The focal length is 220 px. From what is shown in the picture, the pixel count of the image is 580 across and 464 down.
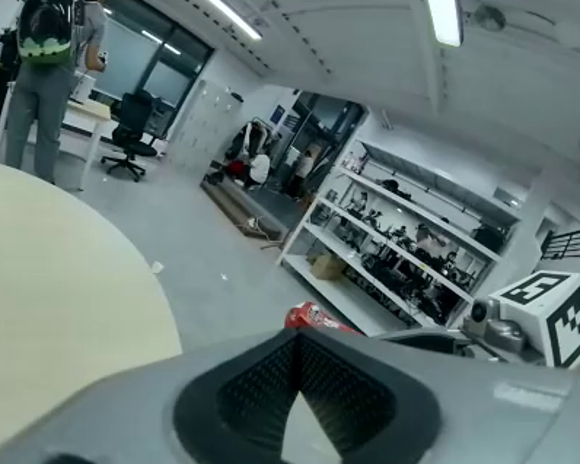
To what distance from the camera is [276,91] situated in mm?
4799

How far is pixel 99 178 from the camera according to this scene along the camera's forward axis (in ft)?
6.79

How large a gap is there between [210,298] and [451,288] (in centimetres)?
199.9

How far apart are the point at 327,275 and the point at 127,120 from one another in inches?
128.53

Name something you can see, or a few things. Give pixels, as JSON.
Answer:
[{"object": "carton", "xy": [316, 318]}]

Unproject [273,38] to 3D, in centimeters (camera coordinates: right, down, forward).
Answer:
(-28.6, -314.9, 285.4)

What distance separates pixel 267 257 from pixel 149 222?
1464 millimetres

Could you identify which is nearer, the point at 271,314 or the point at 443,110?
the point at 271,314

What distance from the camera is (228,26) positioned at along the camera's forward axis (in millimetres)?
3024

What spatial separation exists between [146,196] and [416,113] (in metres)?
3.63

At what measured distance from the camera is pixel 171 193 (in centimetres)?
294.8

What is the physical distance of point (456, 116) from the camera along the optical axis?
2116mm

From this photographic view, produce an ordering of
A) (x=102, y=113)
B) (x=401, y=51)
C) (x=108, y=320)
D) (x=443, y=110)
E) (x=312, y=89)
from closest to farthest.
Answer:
(x=108, y=320), (x=102, y=113), (x=401, y=51), (x=443, y=110), (x=312, y=89)

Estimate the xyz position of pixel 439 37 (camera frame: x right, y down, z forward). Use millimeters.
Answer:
(1072, -1380, 1045)

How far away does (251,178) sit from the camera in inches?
190.49

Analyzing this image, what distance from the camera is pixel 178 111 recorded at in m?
3.95

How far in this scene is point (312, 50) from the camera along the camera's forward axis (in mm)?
2696

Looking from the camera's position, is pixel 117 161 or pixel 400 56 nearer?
pixel 400 56
